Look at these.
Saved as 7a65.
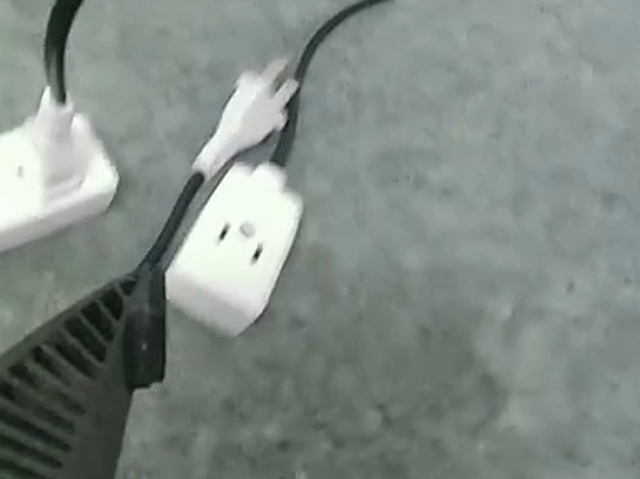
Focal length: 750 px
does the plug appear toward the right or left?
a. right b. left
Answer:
b
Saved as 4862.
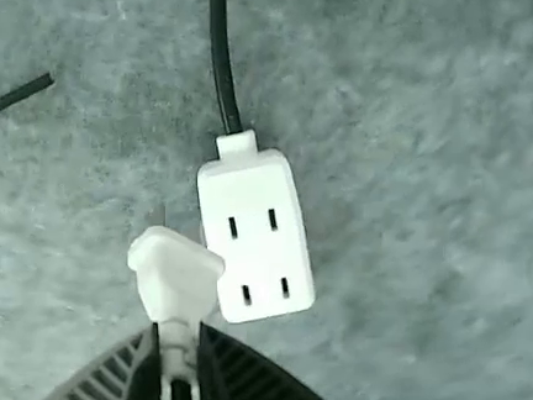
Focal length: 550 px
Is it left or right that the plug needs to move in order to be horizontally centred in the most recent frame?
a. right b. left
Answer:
a
